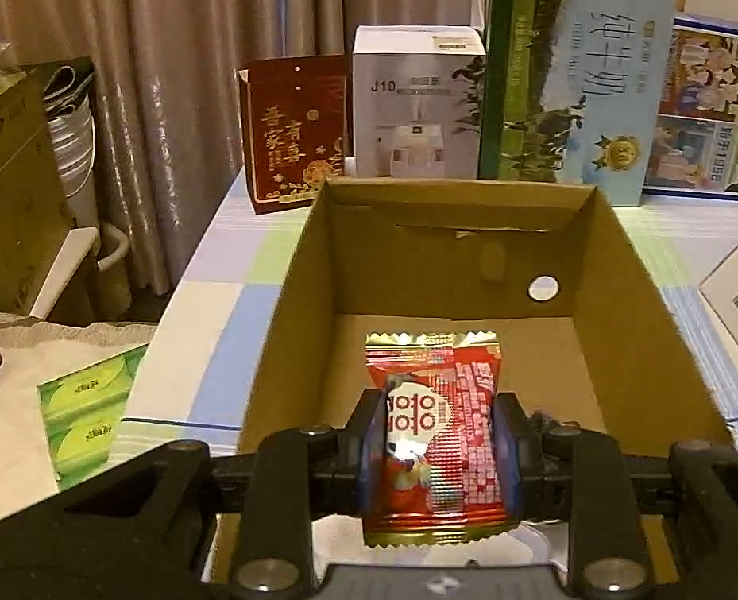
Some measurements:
Q1. Which is more close to camera, the white box located at 419,110 or the open carton located at 633,266? Answer in a sentence.
A1. Between the white box located at 419,110 and the open carton located at 633,266, the one that comes first in depth is the open carton.

Q2. So how much further back is the checked table located at 689,259 than the point at 566,439, then? Measure in inches. Answer in a sentence.
A2. The checked table located at 689,259 is more remote from the camera than the point at 566,439 by 18.1 in.

Q3. Report the depth value at the red snack packet located at 436,431. Measure in inches. Answer in a sentence.
A3. Along the camera's viewing axis, the red snack packet located at 436,431 is 5.9 in out.

